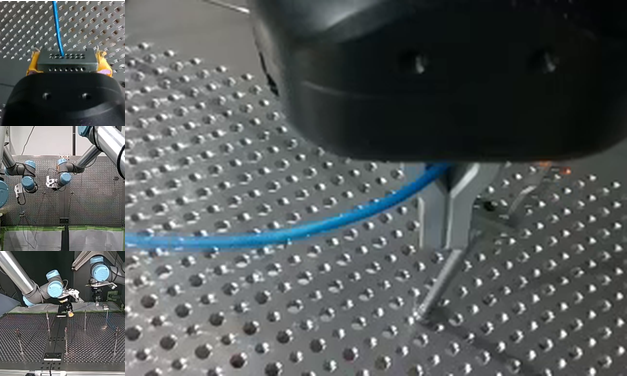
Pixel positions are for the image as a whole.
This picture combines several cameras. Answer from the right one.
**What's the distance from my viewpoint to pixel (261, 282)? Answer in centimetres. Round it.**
I'd estimate 36 centimetres.

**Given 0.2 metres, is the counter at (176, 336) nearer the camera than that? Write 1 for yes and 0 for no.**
0

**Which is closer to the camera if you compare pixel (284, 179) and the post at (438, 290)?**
The post at (438, 290) sits closer.

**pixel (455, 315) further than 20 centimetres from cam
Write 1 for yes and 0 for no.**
1

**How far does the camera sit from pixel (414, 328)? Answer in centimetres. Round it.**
The depth is 36 centimetres.

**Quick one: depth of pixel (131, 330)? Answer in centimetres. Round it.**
I'd say 34 centimetres.

